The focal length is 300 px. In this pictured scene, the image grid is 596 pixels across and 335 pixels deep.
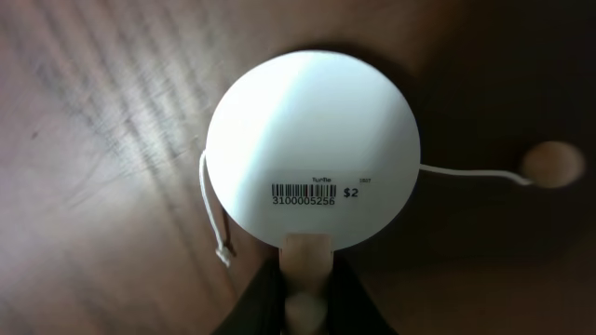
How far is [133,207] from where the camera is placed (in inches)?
3.53

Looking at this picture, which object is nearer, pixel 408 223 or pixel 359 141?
pixel 359 141

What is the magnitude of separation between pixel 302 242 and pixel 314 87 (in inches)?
1.52

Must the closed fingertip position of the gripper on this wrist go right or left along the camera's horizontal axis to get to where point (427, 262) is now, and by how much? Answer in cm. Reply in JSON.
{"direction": "right", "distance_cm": 4.2}

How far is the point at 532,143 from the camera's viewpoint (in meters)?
0.081

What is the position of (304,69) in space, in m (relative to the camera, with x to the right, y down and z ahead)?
(0.001, -0.022, 0.067)

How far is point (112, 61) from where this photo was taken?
0.073m

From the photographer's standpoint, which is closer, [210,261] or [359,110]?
[359,110]

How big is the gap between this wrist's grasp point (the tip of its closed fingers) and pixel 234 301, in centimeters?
2.7

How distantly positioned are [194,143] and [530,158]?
0.091 metres

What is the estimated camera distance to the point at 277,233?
0.078 m

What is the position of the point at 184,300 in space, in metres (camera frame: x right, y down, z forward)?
(-0.040, 0.046, 0.104)

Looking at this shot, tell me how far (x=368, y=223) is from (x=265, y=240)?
2.7 centimetres

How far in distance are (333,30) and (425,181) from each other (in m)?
0.048

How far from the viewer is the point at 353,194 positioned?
0.075 metres

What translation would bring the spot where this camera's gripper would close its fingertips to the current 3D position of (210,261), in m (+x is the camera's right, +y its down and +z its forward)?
(-0.028, -0.004, 0.002)

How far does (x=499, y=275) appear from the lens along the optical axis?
100mm

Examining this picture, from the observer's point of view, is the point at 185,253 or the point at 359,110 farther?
the point at 185,253

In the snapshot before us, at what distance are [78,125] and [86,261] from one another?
47mm

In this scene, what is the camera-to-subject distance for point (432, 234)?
9.3 cm

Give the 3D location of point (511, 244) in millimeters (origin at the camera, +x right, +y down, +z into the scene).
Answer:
(67, 24, 95)

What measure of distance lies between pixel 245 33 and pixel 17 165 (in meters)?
0.075

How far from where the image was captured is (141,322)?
10.9 cm

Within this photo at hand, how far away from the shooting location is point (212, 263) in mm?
98

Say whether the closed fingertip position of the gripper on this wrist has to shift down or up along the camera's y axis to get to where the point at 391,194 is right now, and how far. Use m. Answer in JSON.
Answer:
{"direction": "up", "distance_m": 0.027}
